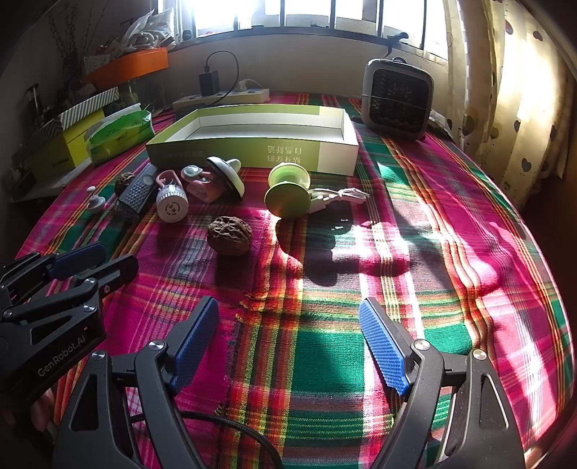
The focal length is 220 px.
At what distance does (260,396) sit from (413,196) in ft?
0.69

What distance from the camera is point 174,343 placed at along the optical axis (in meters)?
0.07

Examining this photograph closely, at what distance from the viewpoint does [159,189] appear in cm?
17.3

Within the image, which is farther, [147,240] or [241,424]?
[147,240]

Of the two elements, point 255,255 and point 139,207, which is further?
point 139,207

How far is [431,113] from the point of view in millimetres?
367

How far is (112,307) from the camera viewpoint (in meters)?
0.11

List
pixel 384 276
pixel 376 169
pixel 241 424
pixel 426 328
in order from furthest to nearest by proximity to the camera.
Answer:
pixel 376 169, pixel 384 276, pixel 426 328, pixel 241 424

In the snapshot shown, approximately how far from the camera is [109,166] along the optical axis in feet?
0.85

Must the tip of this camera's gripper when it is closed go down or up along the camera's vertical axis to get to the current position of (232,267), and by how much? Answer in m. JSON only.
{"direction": "up", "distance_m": 0.020}

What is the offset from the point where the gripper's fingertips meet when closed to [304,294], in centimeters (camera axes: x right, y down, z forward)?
(0.9, -0.7, -0.5)

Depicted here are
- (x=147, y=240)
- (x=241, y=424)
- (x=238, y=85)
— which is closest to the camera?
(x=241, y=424)

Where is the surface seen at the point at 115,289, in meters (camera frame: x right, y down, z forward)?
(-0.108, 0.030, 0.106)

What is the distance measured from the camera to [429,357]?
0.198 ft

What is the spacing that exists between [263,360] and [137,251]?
0.13 meters

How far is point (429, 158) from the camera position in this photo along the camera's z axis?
26.3 centimetres

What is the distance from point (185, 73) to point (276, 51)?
28.6cm

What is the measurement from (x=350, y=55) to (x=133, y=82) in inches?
23.39

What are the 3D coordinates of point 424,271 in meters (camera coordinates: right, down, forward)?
(0.098, 0.021, 0.135)

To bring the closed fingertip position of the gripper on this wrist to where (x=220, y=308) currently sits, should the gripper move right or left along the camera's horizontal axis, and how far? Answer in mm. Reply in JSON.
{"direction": "left", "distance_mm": 39}

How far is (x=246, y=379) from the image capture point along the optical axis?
9.2cm

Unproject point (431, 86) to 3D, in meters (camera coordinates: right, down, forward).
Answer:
(0.224, -0.240, 0.224)

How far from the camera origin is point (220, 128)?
1.005ft

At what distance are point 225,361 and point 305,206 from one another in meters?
0.11

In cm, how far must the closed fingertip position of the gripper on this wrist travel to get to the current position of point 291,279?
1.5

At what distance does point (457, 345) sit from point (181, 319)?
6.59 inches

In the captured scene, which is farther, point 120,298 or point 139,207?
point 139,207
